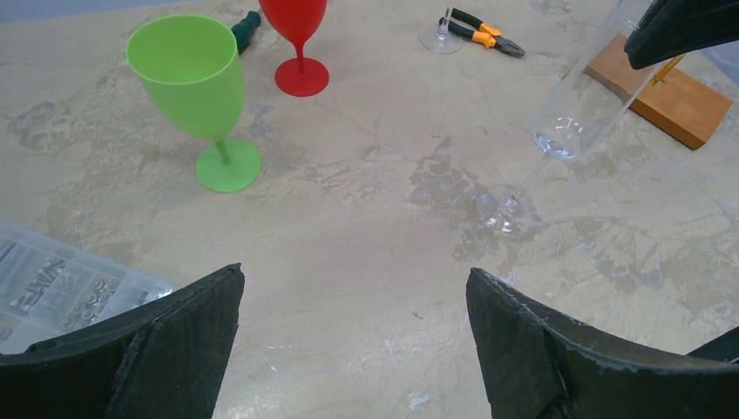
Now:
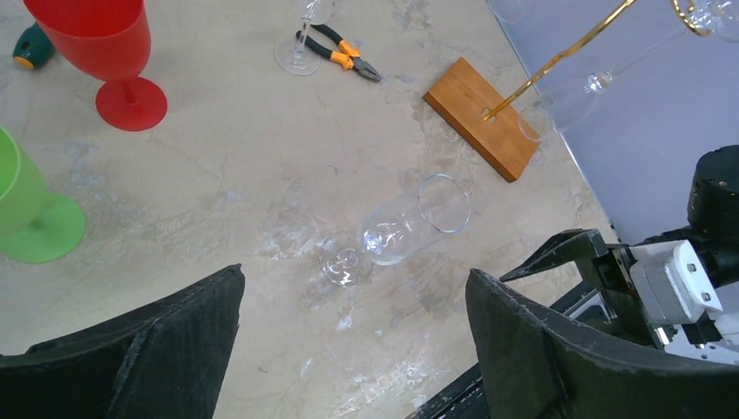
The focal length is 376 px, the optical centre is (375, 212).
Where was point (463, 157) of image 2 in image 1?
[627, 124]
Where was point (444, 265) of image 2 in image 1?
[621, 231]
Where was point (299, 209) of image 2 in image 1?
[450, 163]
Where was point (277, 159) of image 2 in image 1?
[426, 120]
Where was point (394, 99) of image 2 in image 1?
[540, 72]
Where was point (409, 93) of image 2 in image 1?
[555, 66]
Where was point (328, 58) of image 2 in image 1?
[470, 38]
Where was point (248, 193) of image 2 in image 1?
[400, 147]
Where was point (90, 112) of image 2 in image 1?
[270, 83]
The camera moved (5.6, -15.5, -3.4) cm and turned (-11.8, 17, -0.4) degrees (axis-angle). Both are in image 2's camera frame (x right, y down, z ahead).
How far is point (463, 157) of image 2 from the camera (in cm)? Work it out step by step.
Same point in image 1: (627, 124)
Lens distortion: small
With the camera's turn undone = (627, 124) rotated by (11.8, -17, 0.4) degrees = (500, 57)
Disparity in y = 57 − 157 = -100 px
Pixels from centre = 57 − 212 = -155 px
Depth = (focal length × move down − pixels from centre × move ahead) ÷ disparity = (376 × (-15.5) − (-155) × (-3.4)) ÷ (-100) = (-5828 − 527) ÷ (-100) = -6355 ÷ (-100) = 63.5 cm
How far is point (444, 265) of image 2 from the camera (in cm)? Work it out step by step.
Same point in image 1: (621, 231)
Lens distortion: small
With the camera's turn undone = (621, 231) rotated by (11.8, -17, 0.4) degrees = (486, 156)
Disparity in y = 156 − 265 = -109 px
Pixels from centre = 156 − 212 = -56 px
Depth = (focal length × move down − pixels from centre × move ahead) ÷ disparity = (376 × (-15.5) − (-56) × (-3.4)) ÷ (-109) = (-5828 − 190.4) ÷ (-109) = -6018.4 ÷ (-109) = 55.2 cm
